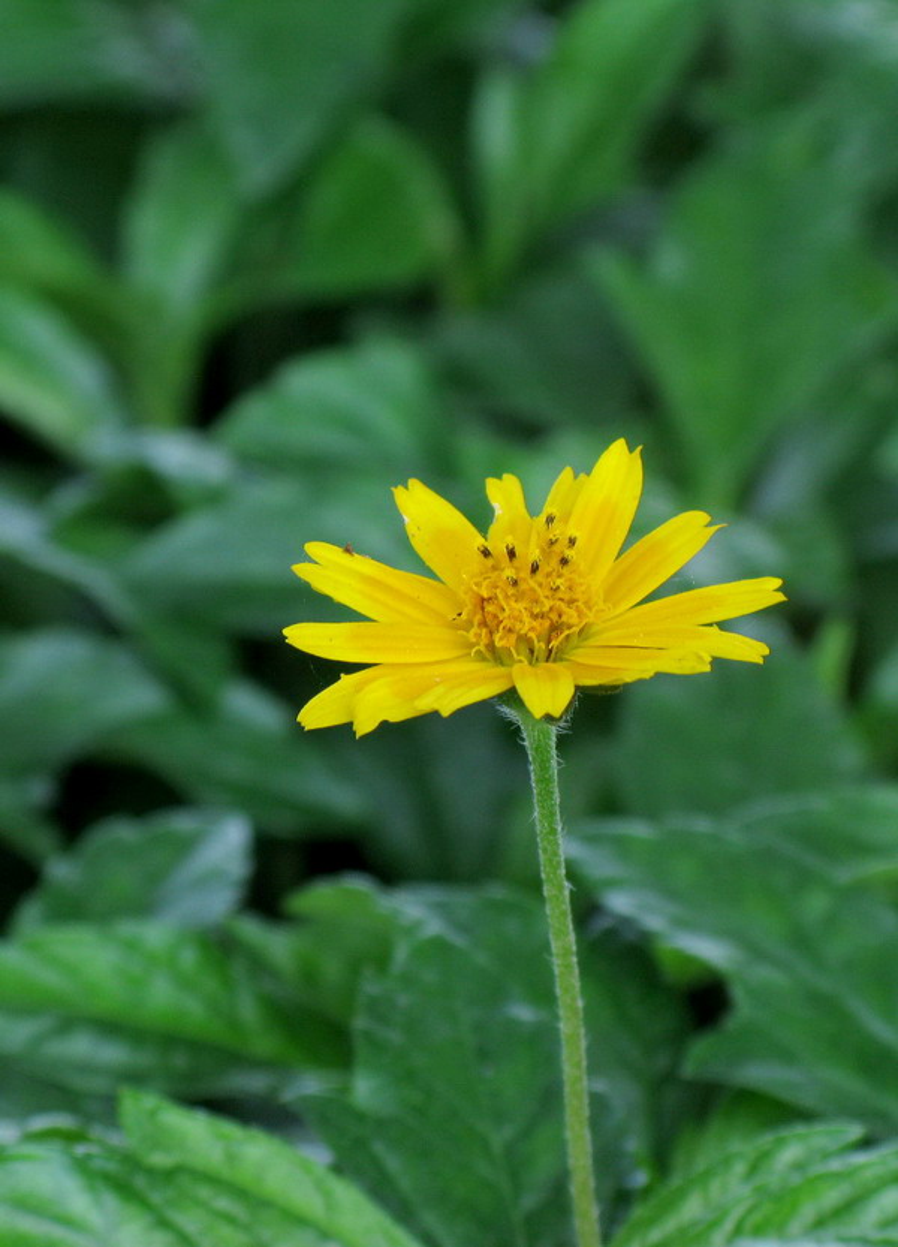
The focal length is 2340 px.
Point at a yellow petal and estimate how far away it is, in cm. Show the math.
Location: (379, 641)
Endpoints: (285, 635), (470, 645)
Apparent span = sqrt((470 - 285)^2 + (645 - 635)^2) = 185 px
Actual span: about 1.0 cm
Distance = focal length * actual span / apparent span = 2340 * 1.0 / 185 = 12.6 cm
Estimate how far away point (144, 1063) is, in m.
0.166
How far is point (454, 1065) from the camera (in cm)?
15.2
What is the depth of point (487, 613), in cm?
13.4
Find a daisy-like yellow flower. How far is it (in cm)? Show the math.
Location: (518, 605)
Endpoints: (289, 641), (774, 578)
Apparent span = sqrt((774 - 289)^2 + (641 - 578)^2) = 489 px
Actual span: about 2.8 cm
Distance = focal length * actual span / apparent span = 2340 * 2.8 / 489 = 13.4 cm
